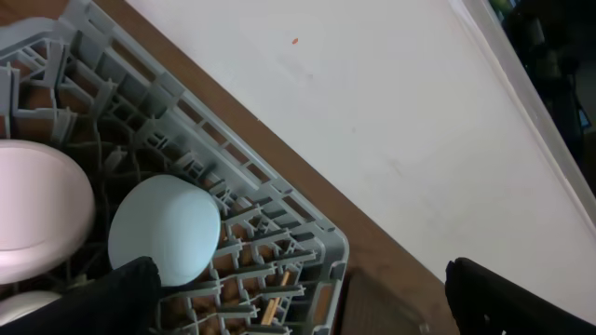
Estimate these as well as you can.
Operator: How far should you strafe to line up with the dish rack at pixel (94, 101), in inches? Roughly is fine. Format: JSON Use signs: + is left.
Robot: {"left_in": 9}
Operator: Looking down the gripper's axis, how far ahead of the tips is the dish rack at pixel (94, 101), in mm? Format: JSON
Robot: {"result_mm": 274}
